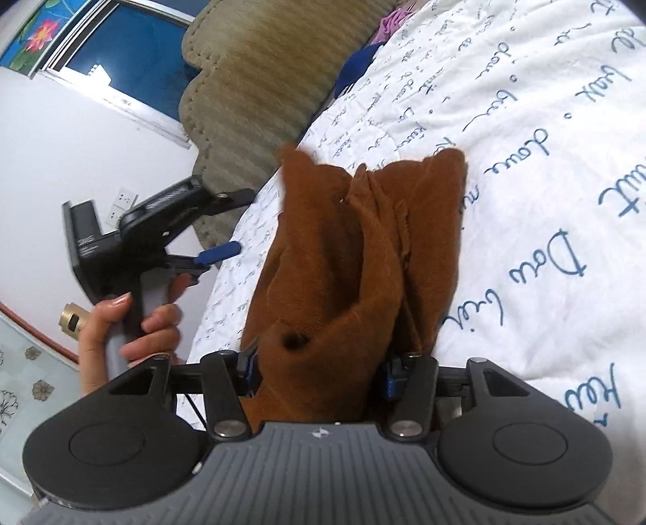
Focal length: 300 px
Query: I want to know how far the spot at (x=433, y=336) is from the camera. [mm]
Result: 137mm
Query: For the log: distance between the spot at (x=290, y=21) and the spot at (x=118, y=199), in mm?
Result: 1143mm
Query: I'd like the distance from the camera to the spot at (x=530, y=194). [mm]
Result: 120mm
Query: Do you think the spot at (x=479, y=85) or the spot at (x=290, y=21) is closer to the camera?
Result: the spot at (x=479, y=85)
Query: If you measured straight from the spot at (x=433, y=336) to the spot at (x=530, y=194) with a ruler, what would you get, in mm?
Result: 88mm
Query: So how far away from us is the spot at (x=118, y=199) in this picture, in mm?
Result: 1046mm
Query: Could you estimate how far the spot at (x=447, y=306) is from the camera, in mm?
Result: 141mm
Query: So how far away from us is the spot at (x=286, y=73) in this picture, in mm?
Result: 1129mm
